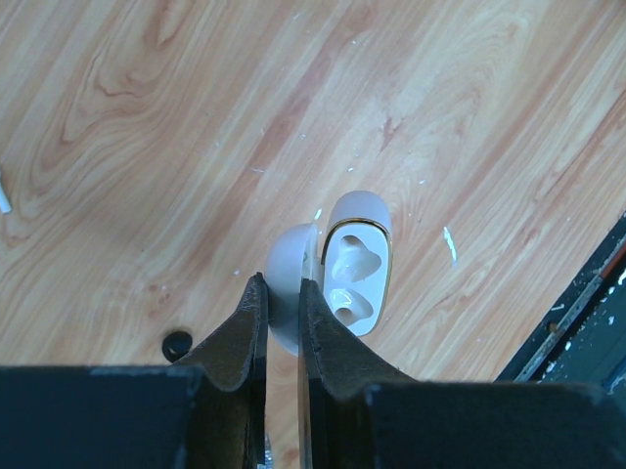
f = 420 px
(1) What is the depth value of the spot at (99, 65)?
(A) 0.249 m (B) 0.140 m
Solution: A
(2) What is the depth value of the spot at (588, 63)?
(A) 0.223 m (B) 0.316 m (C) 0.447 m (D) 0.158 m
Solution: B
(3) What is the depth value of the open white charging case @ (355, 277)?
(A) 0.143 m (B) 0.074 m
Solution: A
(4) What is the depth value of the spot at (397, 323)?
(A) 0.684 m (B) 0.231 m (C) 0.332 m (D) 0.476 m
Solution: C
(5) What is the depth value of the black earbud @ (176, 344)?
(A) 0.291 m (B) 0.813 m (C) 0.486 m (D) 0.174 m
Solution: A
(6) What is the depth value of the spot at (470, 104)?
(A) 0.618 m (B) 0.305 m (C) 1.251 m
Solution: B
